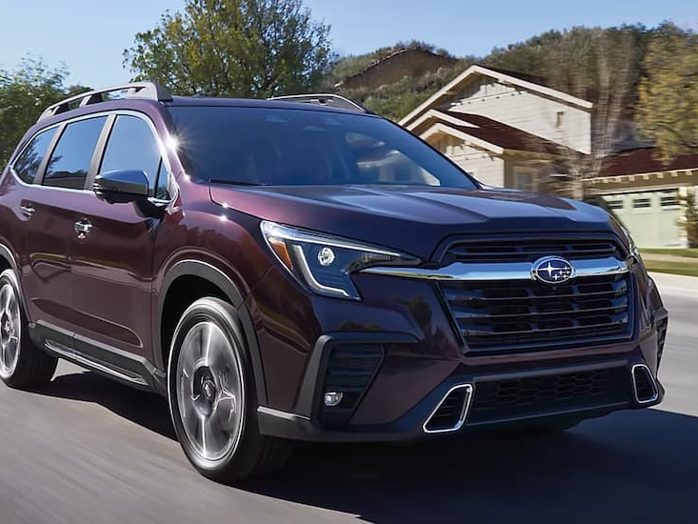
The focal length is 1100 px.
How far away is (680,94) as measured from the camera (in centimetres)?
3039

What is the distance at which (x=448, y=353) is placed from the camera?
395cm

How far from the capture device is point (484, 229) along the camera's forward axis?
4.13m

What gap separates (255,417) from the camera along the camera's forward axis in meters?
4.24

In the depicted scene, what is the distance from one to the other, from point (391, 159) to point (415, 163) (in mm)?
132

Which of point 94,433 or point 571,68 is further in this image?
point 571,68

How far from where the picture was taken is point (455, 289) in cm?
400

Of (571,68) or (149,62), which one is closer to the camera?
(571,68)

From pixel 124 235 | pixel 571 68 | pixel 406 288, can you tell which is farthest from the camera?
pixel 571 68

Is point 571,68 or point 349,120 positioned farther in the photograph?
point 571,68

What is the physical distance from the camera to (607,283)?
437cm

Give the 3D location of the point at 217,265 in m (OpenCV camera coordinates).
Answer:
(-0.52, 0.01, 4.37)

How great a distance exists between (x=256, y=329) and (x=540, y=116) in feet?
116

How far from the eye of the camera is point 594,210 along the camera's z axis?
4.78 metres

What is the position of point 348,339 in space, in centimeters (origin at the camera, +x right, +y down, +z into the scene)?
(0, 27, 390)

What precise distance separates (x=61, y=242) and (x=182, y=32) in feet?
157

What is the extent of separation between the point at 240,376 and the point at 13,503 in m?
1.01

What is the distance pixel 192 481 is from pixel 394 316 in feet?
4.21

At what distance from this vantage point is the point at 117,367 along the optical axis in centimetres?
540

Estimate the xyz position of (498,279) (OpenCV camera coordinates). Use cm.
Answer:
(55, 7, 406)

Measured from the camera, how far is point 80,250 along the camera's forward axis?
5674mm

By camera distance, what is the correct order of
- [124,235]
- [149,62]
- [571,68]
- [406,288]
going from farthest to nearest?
[149,62] → [571,68] → [124,235] → [406,288]

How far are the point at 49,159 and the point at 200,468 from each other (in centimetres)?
275
